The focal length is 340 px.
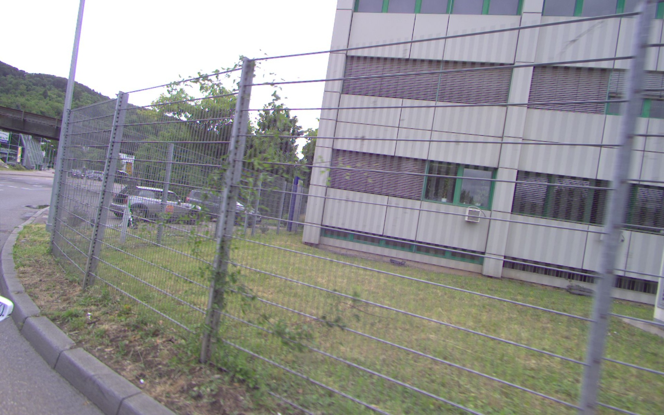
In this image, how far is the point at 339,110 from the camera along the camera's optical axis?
229 centimetres

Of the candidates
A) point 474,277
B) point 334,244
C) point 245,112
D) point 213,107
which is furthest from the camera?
point 334,244

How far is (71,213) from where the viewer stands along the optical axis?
523 cm

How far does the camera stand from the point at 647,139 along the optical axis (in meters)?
1.53

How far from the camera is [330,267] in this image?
8479 mm

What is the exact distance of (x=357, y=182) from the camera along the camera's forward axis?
1492 cm

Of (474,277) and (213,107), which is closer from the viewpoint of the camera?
(213,107)

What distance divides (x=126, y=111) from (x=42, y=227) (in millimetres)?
7453

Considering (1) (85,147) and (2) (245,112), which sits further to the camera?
(1) (85,147)

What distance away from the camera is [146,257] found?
6632 mm

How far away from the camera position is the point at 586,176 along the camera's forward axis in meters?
12.8

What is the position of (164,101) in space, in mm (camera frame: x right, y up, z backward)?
(-1800, 1178, -3626)

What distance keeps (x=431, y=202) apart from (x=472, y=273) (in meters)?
3.19

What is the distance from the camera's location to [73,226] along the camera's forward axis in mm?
5061

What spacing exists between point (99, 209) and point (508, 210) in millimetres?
13200

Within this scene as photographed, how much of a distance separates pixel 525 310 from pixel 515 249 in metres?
7.28

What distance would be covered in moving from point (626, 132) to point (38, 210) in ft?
59.0

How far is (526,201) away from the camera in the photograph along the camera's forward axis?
13.6 metres

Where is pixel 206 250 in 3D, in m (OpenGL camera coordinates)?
(-3.16, -0.80, -8.51)

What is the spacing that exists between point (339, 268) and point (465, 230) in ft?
24.0

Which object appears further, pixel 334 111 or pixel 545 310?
pixel 545 310

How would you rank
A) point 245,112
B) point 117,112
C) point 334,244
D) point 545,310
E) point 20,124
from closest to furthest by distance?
1. point 245,112
2. point 117,112
3. point 545,310
4. point 334,244
5. point 20,124

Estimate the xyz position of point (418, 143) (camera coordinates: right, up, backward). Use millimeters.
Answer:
(514, 428, -2052)
